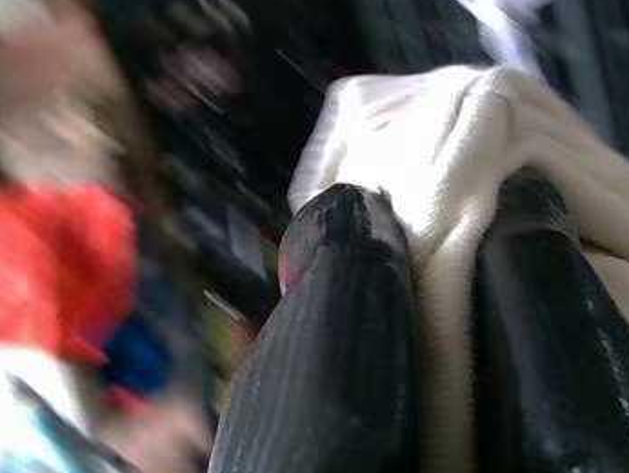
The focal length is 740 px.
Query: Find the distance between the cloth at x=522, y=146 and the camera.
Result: In this image, the depth of the cloth at x=522, y=146 is roughly 9.1 cm.
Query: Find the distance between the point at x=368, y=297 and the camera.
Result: The point at x=368, y=297 sits 6.5 cm from the camera.
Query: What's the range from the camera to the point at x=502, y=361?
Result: Measured from the camera, the point at x=502, y=361 is 6.4 cm away.
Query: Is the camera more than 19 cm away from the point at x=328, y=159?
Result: No.
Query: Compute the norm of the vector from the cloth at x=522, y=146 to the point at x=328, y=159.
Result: The actual distance between the cloth at x=522, y=146 and the point at x=328, y=159 is close to 3.7 cm.
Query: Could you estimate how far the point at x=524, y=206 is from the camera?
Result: In camera coordinates, the point at x=524, y=206 has a depth of 7.8 cm.
